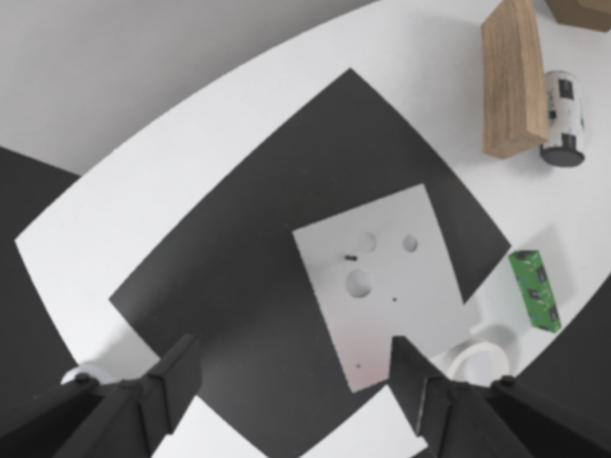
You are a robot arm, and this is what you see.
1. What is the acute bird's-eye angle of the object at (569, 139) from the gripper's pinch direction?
approx. 78 degrees
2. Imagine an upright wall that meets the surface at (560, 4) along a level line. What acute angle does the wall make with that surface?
approx. 0 degrees
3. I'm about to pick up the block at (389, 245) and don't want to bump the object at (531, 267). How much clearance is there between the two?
approx. 91 mm
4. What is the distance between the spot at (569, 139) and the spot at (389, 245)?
approx. 275 mm
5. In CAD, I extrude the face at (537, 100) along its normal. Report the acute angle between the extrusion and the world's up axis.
approx. 0 degrees
